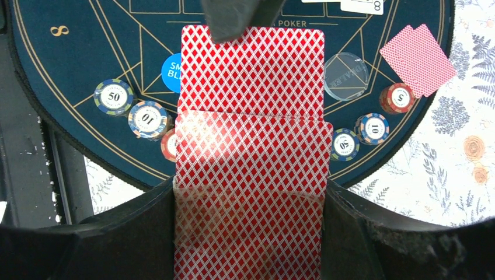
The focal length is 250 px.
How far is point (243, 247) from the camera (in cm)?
10.7
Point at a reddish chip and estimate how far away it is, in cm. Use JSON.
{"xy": [399, 97], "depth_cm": 33.0}
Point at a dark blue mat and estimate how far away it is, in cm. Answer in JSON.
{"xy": [88, 47], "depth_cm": 28.8}
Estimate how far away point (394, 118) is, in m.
0.345
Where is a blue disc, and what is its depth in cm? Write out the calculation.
Location: (170, 72)
Endpoints: (170, 89), (171, 54)
Apparent size = √((171 - 170)² + (89 - 54)²) = 35 px
Real size ≈ 4.2 cm
Distance from the camera = focal length × real size / apparent size = 250 × 4.2 / 35 = 30.0 cm
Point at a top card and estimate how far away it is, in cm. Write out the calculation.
Location: (252, 70)
Endpoints: (181, 68), (323, 74)
Apparent size = √((323 - 181)² + (74 - 68)²) = 142 px
Real size ≈ 6.2 cm
Distance from the camera = focal length × real size / apparent size = 250 × 6.2 / 142 = 10.9 cm
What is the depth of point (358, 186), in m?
0.338
